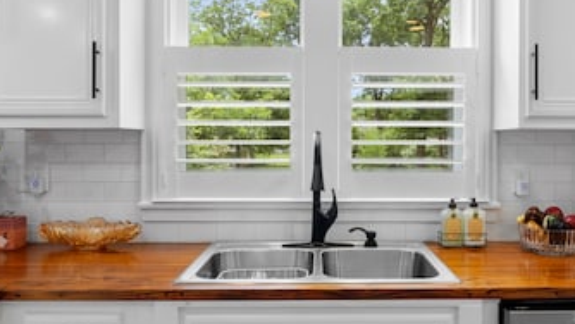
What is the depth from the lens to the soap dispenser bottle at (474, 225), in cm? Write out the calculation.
Opposite edges: (475, 198), (475, 247)
Actual size across the line of sight ≈ 19.0 cm
Apparent size = 247 - 198 = 49 px
Focal length ≈ 590 px
Distance from the camera = focal length × actual size / apparent size = 590 × 19.0 / 49 = 228.8 cm
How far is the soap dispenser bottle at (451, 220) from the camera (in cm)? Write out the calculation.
Opposite edges: (451, 198), (451, 247)
Actual size across the line of sight ≈ 19.1 cm
Apparent size = 247 - 198 = 49 px
Distance from the camera = focal length × actual size / apparent size = 590 × 19.1 / 49 = 230.0 cm
